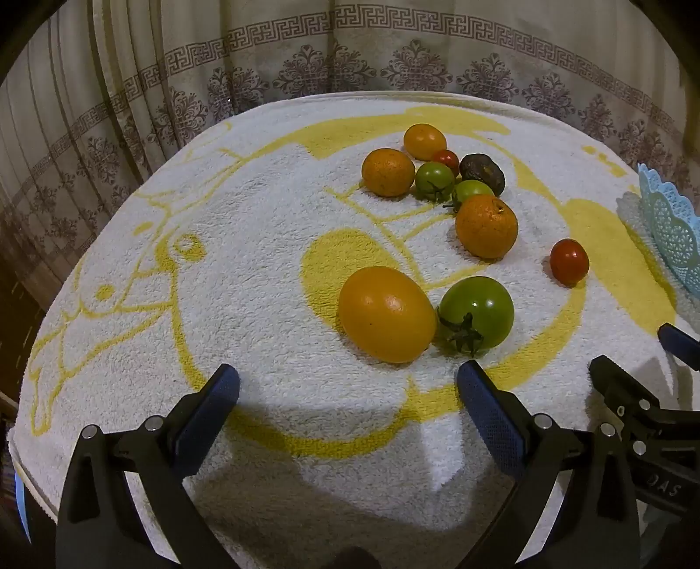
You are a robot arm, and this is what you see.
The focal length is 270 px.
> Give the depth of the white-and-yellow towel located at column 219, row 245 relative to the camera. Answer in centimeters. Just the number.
16.2
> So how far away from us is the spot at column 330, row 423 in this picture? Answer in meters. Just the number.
0.098
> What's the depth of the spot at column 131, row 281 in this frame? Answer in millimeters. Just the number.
151
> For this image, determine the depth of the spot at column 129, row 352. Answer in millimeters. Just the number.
117
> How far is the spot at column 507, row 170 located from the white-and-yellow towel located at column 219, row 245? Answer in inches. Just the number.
10.2
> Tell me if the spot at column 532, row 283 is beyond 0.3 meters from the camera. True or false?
false
